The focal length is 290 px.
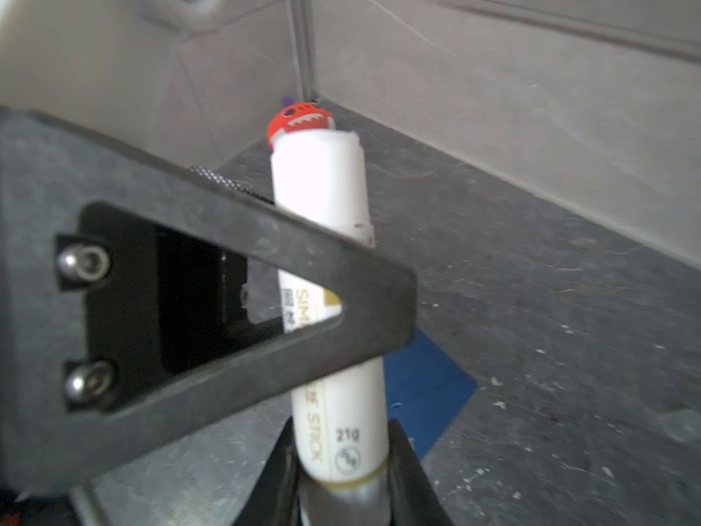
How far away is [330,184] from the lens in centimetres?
6.5

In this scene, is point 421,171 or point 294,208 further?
point 421,171

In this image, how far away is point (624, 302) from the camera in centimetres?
41.4

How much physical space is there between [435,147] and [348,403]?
64.0cm

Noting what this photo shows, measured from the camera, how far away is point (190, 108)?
0.575 m

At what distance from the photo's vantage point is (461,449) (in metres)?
0.324

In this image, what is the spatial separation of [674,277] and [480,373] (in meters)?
0.334

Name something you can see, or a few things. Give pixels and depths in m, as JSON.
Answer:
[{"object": "white glue stick", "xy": [339, 410], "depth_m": 0.065}]

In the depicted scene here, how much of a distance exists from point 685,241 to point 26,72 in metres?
0.705

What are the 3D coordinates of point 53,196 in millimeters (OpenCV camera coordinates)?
(-52, -11, 50)

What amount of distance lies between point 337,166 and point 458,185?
0.537 m

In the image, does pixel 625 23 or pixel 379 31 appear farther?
pixel 379 31

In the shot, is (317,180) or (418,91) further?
(418,91)

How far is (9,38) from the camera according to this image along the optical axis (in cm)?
6.2

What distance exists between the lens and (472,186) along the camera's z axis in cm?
54.6

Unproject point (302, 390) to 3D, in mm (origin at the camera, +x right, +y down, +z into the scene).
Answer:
(-11, 28, 68)

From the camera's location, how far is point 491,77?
495 mm

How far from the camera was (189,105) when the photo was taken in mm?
570
